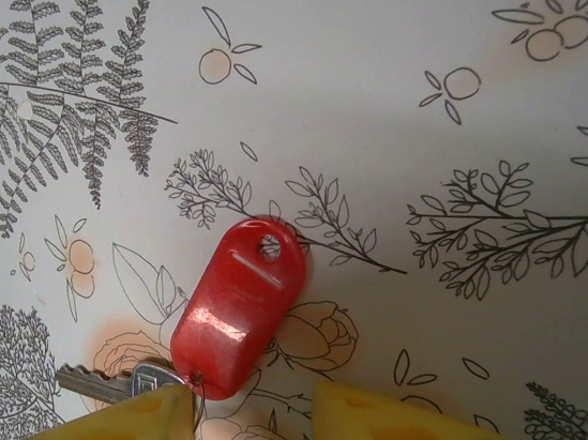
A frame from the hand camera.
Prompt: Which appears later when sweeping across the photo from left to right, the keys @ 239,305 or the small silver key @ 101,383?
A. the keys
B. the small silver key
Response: A. the keys

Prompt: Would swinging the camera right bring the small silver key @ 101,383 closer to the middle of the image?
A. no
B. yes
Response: A. no

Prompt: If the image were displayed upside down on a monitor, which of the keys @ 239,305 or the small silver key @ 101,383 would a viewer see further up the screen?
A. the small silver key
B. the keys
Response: A. the small silver key

